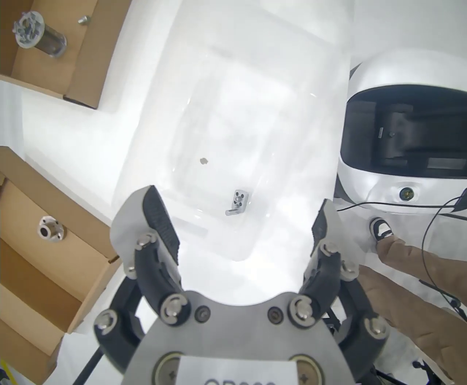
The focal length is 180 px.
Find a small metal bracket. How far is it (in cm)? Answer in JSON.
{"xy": [236, 203], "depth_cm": 31.6}
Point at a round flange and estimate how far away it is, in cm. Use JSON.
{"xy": [50, 229], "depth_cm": 30.4}
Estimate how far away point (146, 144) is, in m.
0.30
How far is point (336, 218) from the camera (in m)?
0.10
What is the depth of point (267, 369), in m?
0.05
